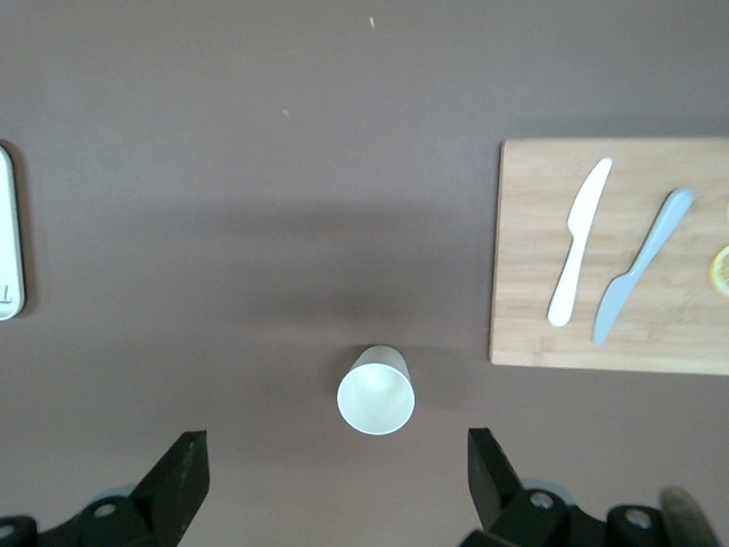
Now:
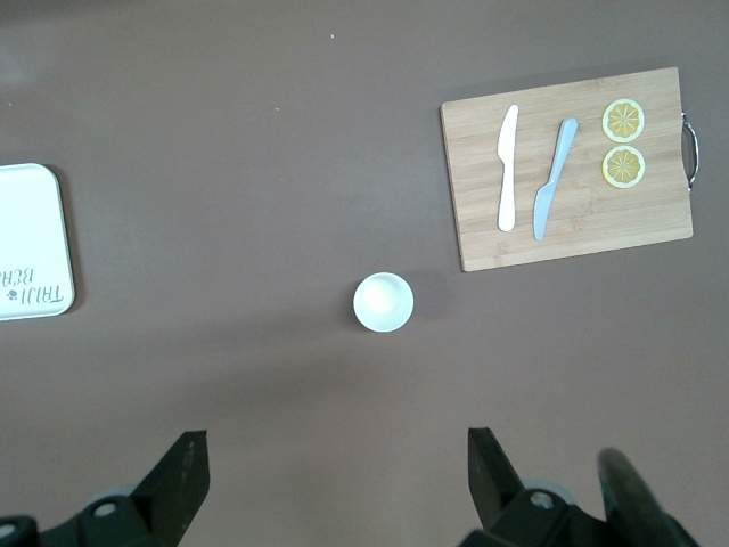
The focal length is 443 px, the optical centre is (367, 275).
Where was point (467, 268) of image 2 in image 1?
[495, 360]
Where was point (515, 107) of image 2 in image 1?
[607, 162]
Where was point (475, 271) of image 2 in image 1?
[505, 365]
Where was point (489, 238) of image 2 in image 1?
[531, 329]
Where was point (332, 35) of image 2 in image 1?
[371, 20]
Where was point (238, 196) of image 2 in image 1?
[223, 217]
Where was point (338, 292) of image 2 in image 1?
[328, 355]
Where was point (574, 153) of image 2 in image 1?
[677, 238]
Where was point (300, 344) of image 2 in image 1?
[275, 405]
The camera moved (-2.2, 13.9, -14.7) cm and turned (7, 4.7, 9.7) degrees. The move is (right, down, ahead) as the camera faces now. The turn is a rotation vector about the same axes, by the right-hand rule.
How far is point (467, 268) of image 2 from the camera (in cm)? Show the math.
Same point in image 1: (495, 360)
Lens distortion: small
Corrected for the turn = (495, 360) rotated by (-7, -4.7, -9.7) degrees = (477, 395)
Disparity in y = 395 - 268 = 127 px
Pixels from centre = 395 - 275 = 120 px
Depth = (focal length × move down - pixels from centre × move ahead) / disparity = (443 × 13.9 - 120 × (-14.7)) / 127 = (6157.7 - (-1764)) / 127 = 7921.7 / 127 = 62.4 cm
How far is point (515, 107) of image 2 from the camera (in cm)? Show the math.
Same point in image 1: (607, 162)
Lens distortion: small
Corrected for the turn = (607, 162) rotated by (-7, -4.7, -9.7) degrees = (540, 188)
Disparity in y = 188 - 107 = 81 px
Pixels from centre = 188 - 275 = -87 px
Depth = (focal length × move down - pixels from centre × move ahead) / disparity = (443 × 13.9 - (-87) × (-14.7)) / 81 = (6157.7 - 1278.9) / 81 = 4878.8 / 81 = 60.2 cm
